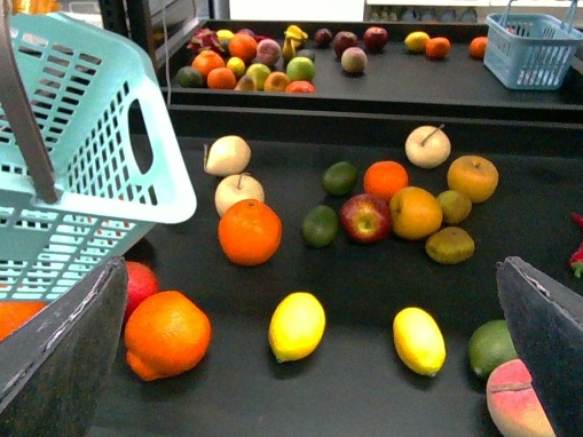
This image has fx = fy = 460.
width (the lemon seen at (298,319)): 6.7 centimeters
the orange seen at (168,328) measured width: 9.9 centimeters
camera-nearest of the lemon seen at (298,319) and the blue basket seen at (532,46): the lemon
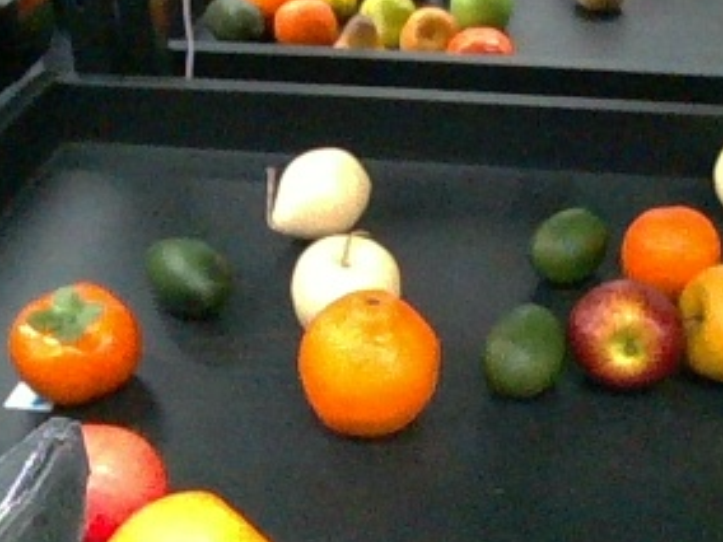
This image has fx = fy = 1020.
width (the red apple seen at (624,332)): 8.2 centimeters
